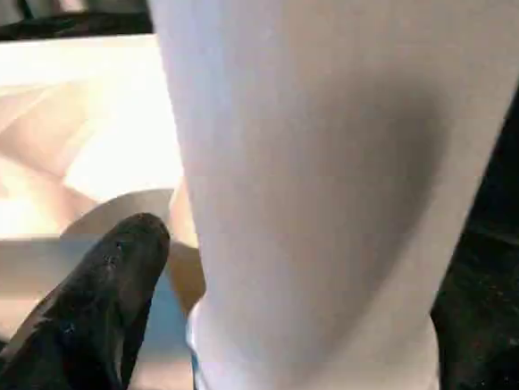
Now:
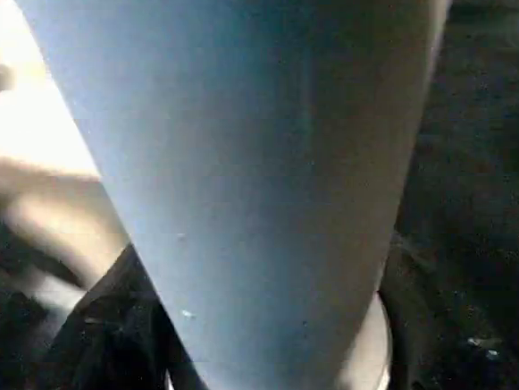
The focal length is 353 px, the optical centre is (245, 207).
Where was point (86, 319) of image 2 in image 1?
on the gripper
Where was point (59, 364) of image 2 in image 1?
on the gripper
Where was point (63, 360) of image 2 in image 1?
on the gripper
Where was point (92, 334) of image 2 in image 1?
on the gripper
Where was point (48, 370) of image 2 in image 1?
on the gripper
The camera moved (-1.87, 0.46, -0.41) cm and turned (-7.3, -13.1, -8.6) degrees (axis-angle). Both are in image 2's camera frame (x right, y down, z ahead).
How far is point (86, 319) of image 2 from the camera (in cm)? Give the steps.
In image 1: it moves with the camera, so can't triangulate
Estimated depth ≈ 6.4 cm
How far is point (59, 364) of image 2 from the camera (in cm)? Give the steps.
In image 1: it moves with the camera, so can't triangulate
Estimated depth ≈ 5.6 cm
